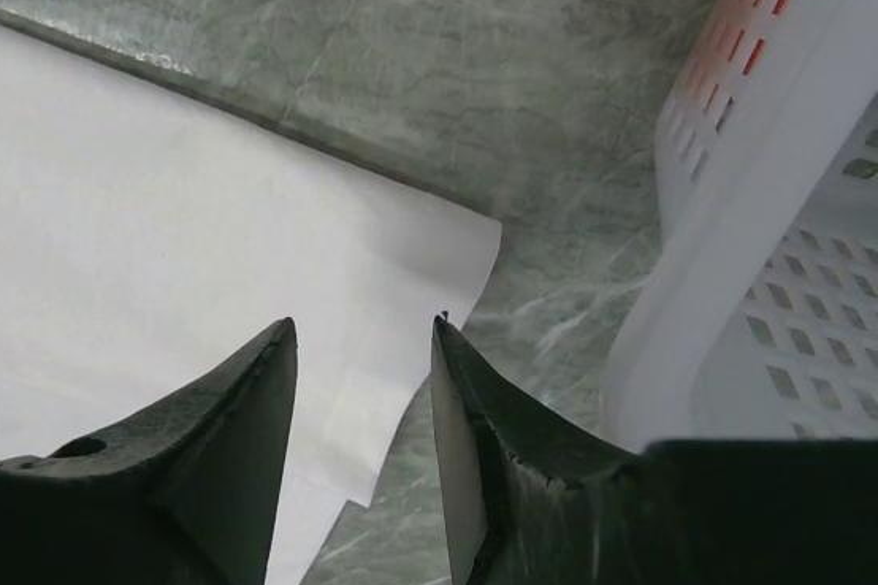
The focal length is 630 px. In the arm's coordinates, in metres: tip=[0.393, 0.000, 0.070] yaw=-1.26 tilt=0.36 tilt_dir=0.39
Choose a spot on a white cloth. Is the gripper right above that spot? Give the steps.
White cloth: pixel (83, 233)
Where the gripper would land: (374, 225)
Error right in the picture ≈ -0.096 m
Error up in the picture ≈ -0.003 m
Picture right, in the arm's axes = (cos(yaw), sin(yaw)) = (cos(-1.26), sin(-1.26)) = (0.306, -0.952)
Picture up, in the arm's axes = (-sin(yaw), cos(yaw)) = (0.952, 0.306)
Move = error right × picture right + error up × picture up = -0.096 × (0.306, -0.952) + (-0.003) × (0.952, 0.306) = (-0.032, 0.090) m
New position = tip + move = (0.393, 0.000) + (-0.032, 0.090) = (0.361, 0.090) m
Distance to move = √((-0.032)² + 0.090²) = 0.096 m
Lined up (within 0.02 m)? 0.096 ≥ 0.02, so no
